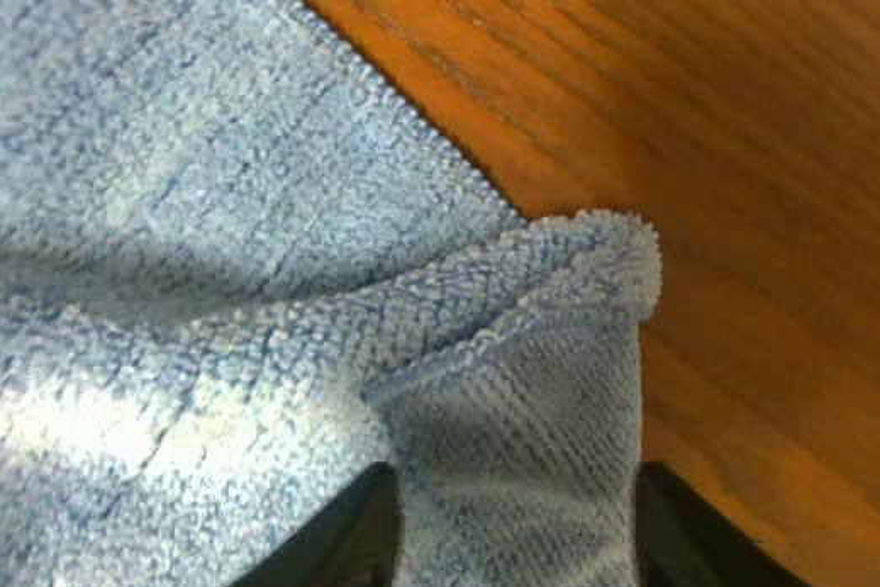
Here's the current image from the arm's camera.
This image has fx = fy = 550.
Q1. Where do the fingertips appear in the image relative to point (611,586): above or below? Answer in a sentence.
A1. The fingertips appear above point (611,586) in the image.

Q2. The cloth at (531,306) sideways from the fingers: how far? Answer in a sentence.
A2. The TCP must translate sideways to align with the cloth at (531,306), by 0.4 cm to the right.

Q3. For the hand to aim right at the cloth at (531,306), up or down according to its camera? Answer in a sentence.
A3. To point straight at the cloth at (531,306), the robot's hand shifts in its camera picture up.

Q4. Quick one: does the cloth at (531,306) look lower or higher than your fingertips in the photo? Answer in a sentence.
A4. In the photo, the cloth at (531,306) appears higher than the fingertips.

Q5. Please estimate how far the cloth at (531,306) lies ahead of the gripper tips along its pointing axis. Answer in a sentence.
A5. The fingertips would draw even with the cloth at (531,306) after a forward move of 2.1 cm.

